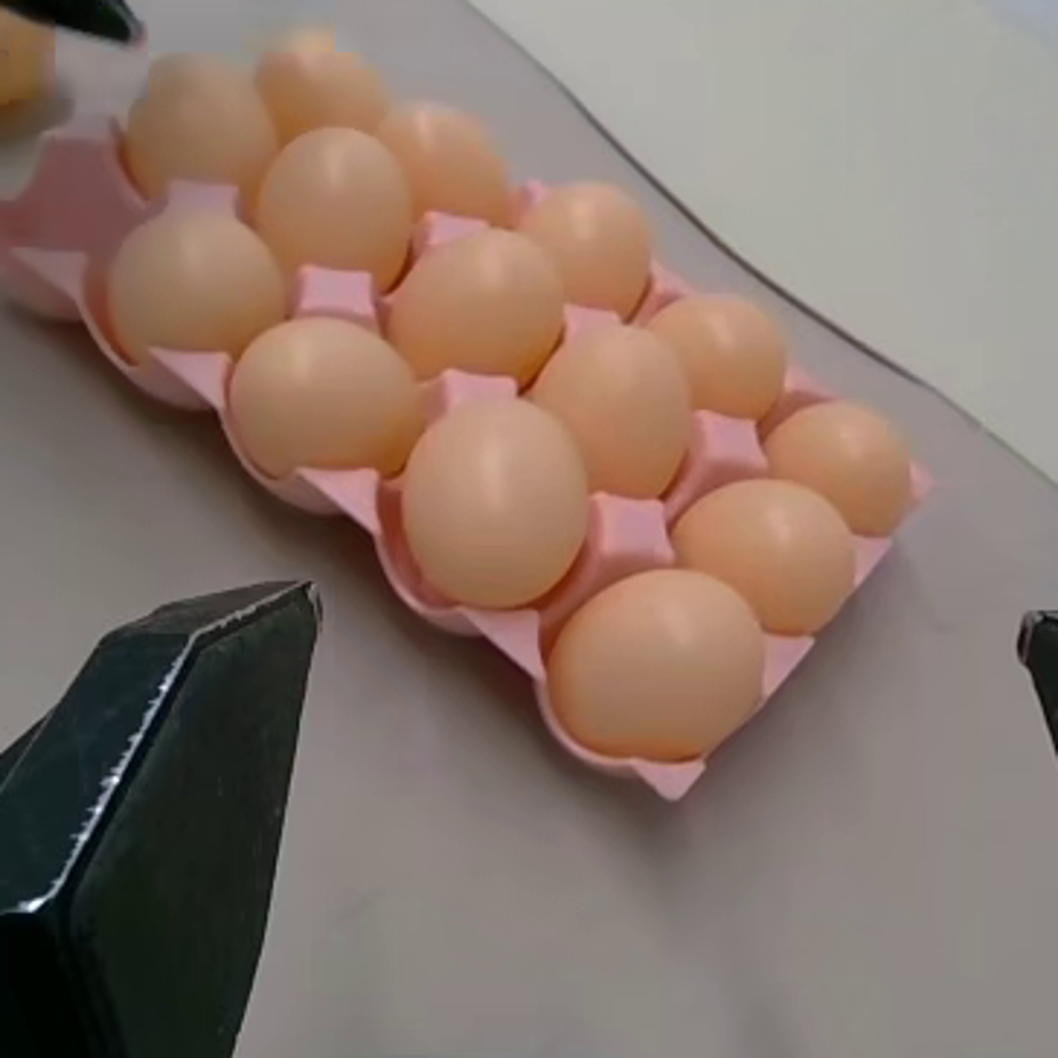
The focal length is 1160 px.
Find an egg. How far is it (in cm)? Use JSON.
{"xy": [655, 667], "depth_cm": 22.7}
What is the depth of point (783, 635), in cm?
25.6
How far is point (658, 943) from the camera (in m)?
0.227
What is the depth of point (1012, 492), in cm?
36.0
